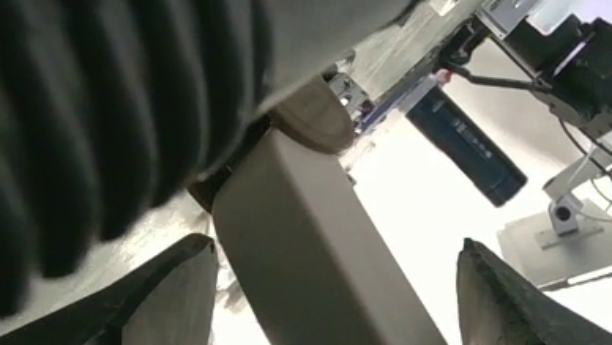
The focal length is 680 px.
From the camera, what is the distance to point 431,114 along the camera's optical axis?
3.311ft

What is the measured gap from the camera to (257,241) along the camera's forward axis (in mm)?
125

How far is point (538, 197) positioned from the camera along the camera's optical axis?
3.615ft

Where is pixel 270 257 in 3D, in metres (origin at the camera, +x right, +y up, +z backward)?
(-0.006, -0.015, -0.123)

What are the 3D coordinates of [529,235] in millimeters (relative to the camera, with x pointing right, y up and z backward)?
(362, -102, -1075)

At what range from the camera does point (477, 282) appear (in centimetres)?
12.0

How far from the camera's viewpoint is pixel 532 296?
10.3 centimetres

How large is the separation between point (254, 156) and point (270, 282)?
0.076 ft

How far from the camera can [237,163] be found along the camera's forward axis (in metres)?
0.130

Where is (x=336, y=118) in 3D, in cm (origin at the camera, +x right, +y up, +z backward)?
(0.7, 1.1, -13.7)

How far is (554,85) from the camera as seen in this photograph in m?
0.571

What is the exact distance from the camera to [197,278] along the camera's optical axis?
0.133 m

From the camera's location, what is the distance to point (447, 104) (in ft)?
3.331
